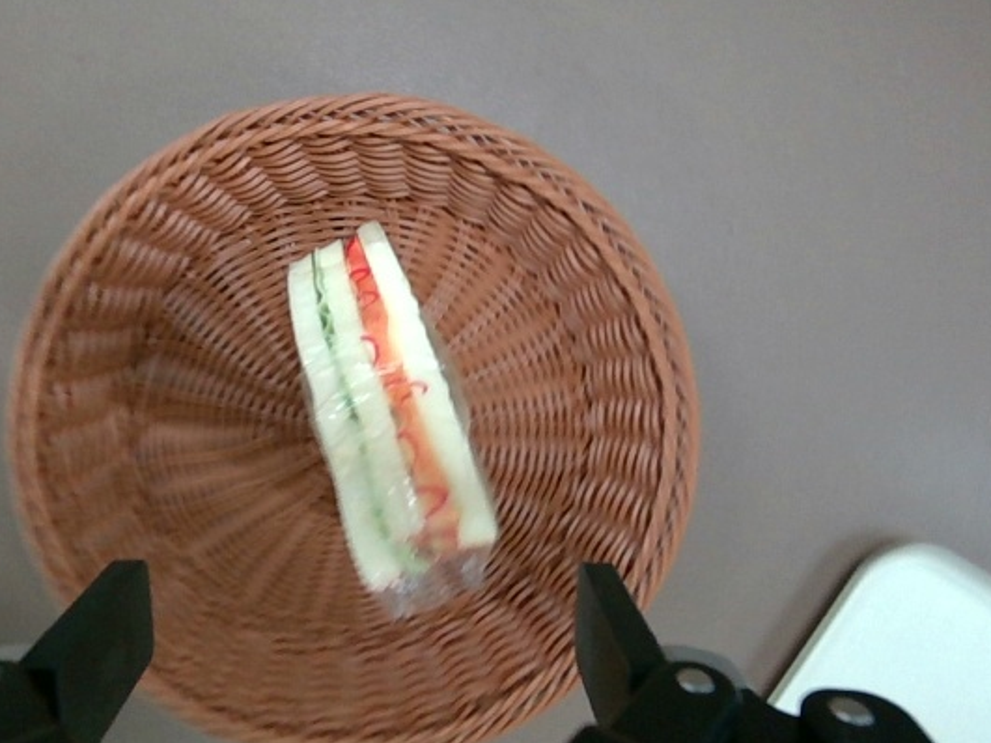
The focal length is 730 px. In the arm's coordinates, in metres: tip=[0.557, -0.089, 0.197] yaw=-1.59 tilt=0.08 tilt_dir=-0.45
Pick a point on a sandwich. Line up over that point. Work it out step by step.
Sandwich: pixel (381, 417)
Going straight down, the gripper lands at: (378, 474)
Offset right in the picture ≈ 0.001 m
Offset up in the picture ≈ 0.017 m
Picture right, in the arm's axes = (cos(yaw), sin(yaw)) = (cos(-1.59), sin(-1.59)) = (-0.019, -1.000)
Picture up, in the arm's axes = (-sin(yaw), cos(yaw)) = (1.000, -0.019)
Move = offset right · picture right + offset up · picture up = 0.001 · (-0.019, -1.000) + 0.017 · (1.000, -0.019) = (0.017, -0.001) m
New position = tip + move = (0.557, -0.089) + (0.017, -0.001) = (0.574, -0.090) m
Distance to move = √(0.017² + (-0.001)²) = 0.017 m
Lined up already (within 0.02 m)? 0.017 < 0.02, so yes
